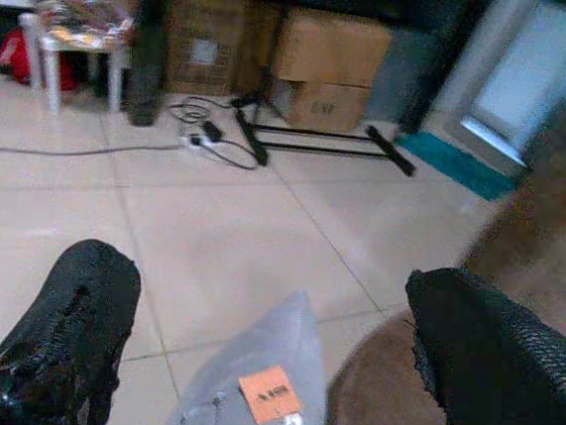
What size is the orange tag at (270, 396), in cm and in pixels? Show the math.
True size ≈ 4.3 cm
Endpoints: (260, 372), (279, 417)
Size in pixels = sqrt((279 - 260)^2 + (417 - 372)^2) = 49 px
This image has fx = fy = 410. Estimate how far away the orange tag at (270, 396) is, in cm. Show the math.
Distance = focal length * true size / size in pixels = 410 * 4.3 / 49 = 36.0 cm
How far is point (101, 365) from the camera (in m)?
0.07
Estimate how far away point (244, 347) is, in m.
0.44
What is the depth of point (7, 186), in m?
1.04
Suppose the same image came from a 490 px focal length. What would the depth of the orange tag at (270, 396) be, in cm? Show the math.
Distance = focal length * true size / size in pixels = 490 * 4.3 / 49 = 43.0 cm
